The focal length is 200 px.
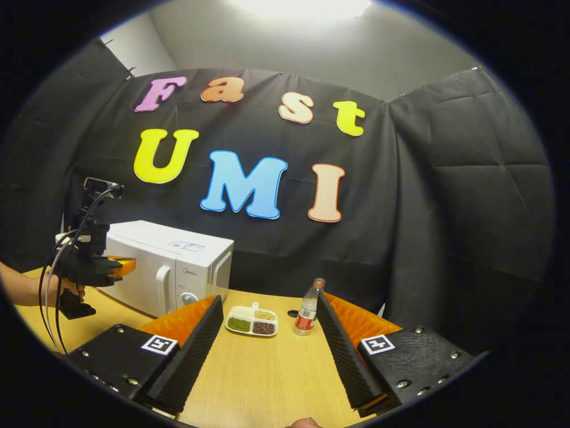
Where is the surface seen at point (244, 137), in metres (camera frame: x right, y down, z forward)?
(-0.178, -0.403, 0.793)

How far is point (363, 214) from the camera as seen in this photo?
0.837 metres

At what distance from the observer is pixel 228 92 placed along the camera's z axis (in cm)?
78.0

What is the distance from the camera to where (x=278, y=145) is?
0.815 m

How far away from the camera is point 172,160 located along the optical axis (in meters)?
0.735

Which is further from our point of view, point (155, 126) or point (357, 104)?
point (357, 104)

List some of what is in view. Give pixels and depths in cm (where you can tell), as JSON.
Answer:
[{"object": "bench", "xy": [269, 380]}, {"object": "food tray", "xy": [252, 320], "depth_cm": 48.4}]

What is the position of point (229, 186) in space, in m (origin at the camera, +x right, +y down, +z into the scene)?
(-0.238, -0.133, 0.784)

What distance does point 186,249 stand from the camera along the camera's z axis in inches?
17.05

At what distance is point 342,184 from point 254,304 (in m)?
0.683

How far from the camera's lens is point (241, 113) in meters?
0.791

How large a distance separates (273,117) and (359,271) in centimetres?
93.1

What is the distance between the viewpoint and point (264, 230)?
804mm

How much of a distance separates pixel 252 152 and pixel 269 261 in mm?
552

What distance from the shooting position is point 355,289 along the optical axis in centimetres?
81.3

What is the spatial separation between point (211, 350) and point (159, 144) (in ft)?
3.175
